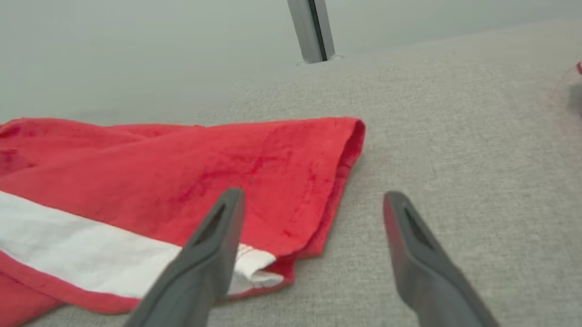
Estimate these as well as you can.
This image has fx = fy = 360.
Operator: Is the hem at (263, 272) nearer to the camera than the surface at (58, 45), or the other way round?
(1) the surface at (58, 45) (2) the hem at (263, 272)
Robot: 2
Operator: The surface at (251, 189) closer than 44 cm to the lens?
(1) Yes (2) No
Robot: 1
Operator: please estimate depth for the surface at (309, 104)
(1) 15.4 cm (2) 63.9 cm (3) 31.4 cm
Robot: 3
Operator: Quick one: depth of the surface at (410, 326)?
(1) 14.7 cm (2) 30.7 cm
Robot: 1
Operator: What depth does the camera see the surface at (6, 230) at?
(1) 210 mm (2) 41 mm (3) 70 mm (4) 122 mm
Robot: 1
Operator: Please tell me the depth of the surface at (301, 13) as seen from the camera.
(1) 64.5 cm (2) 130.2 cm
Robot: 1
